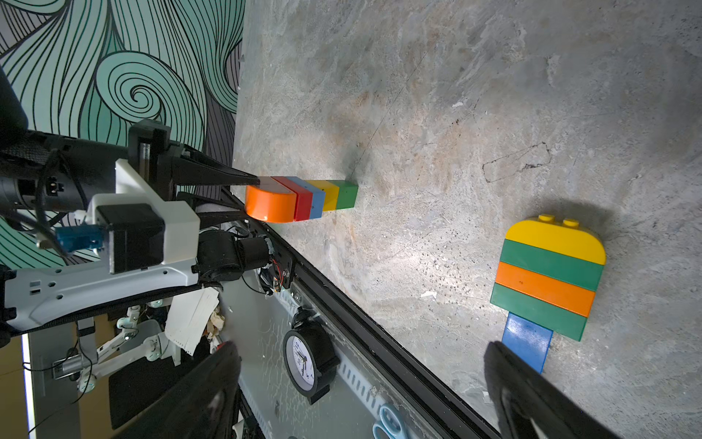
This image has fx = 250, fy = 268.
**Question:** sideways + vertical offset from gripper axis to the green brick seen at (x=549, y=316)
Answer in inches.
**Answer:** right 6.0 inches and down 2.6 inches

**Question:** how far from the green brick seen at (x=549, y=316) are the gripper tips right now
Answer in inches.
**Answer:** 7.3 inches

